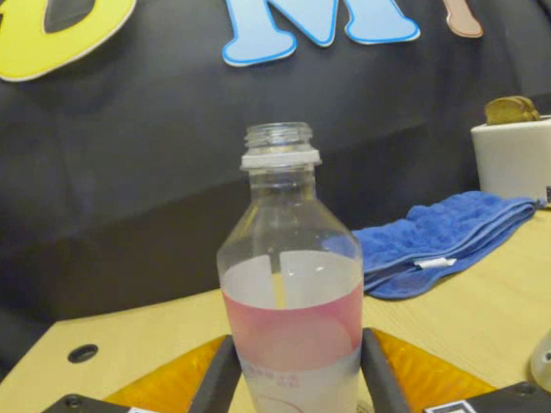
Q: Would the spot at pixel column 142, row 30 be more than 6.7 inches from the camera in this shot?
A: yes
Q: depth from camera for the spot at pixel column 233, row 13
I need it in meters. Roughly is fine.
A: approx. 0.38 meters
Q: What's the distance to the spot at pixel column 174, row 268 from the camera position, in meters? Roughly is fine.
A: approx. 0.44 meters
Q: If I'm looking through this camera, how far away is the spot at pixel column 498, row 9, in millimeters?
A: approx. 451 millimeters
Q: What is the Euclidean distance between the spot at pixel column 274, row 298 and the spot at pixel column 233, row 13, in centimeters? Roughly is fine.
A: approx. 46 centimeters
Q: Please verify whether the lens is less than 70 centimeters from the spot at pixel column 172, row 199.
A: yes
